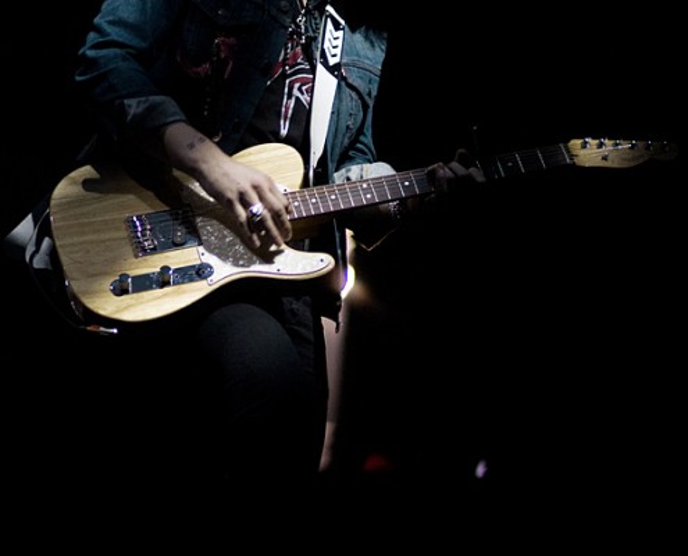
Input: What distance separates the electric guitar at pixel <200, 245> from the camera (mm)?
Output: 927 millimetres
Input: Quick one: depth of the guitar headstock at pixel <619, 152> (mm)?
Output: 1107 millimetres
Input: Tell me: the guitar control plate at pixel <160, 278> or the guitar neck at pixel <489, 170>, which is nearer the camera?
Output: the guitar control plate
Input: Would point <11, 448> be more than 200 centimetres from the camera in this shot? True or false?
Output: false
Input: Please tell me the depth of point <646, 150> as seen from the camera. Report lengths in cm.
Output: 109.8 centimetres
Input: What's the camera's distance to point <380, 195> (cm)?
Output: 105.1 centimetres
